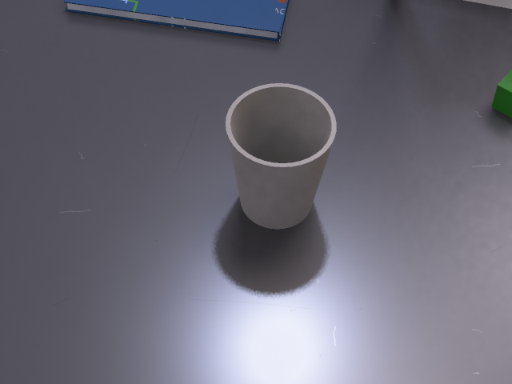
- Order the surface at <242, 139> and the surface at <281, 8> by distance to the camera: which is closest?
1. the surface at <242, 139>
2. the surface at <281, 8>
- 1
- Order the surface at <123, 13> and the surface at <250, 141> by distance to the camera: which is closest?
1. the surface at <250, 141>
2. the surface at <123, 13>
- 1
- Give me the range from the camera to the cup @ <279, 138>.
1. 75.6 cm
2. 18.5 cm
3. 37.4 cm
- 1
- What's the z-distance of the surface at <287, 78> from the camera?
1. 44.9 cm
2. 83.6 cm
3. 155.4 cm
- 2
- How far does the camera sit from the surface at <295, 154>?
1. 35.4 cm
2. 76.2 cm
- 2
